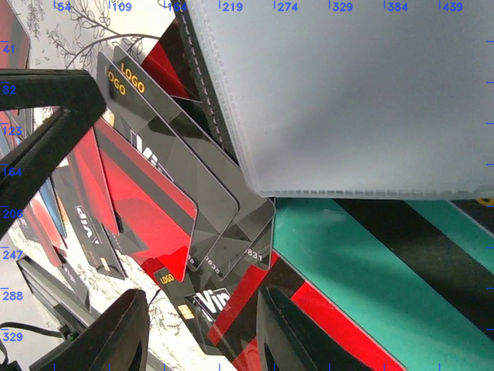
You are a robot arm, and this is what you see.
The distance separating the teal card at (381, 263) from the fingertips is 4.8 cm.
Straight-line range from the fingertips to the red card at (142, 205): 8.0 cm.
